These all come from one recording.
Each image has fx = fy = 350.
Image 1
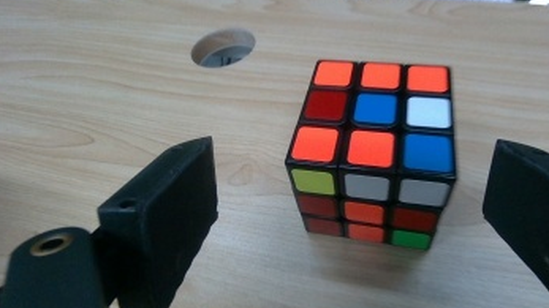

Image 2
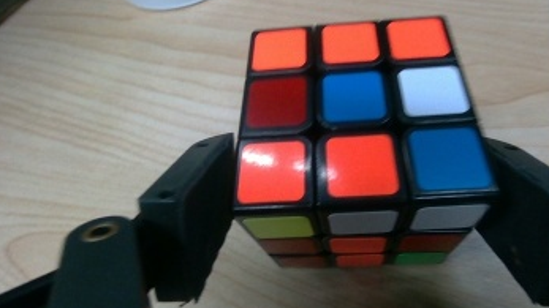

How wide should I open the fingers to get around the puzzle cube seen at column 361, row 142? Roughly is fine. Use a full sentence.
The puzzle cube seen at column 361, row 142 measures 51 millimeters across.

